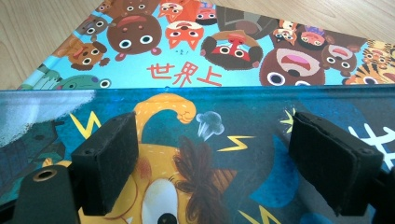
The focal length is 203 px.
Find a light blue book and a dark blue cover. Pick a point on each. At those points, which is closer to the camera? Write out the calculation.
Light blue book: at (186, 51), depth: about 14.8 cm
Dark blue cover: at (223, 140), depth: about 10.6 cm
Comparison: 10.6 < 14.8
Closer to the camera: dark blue cover
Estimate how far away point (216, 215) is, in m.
0.088
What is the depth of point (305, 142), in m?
0.079
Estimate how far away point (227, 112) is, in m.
0.114
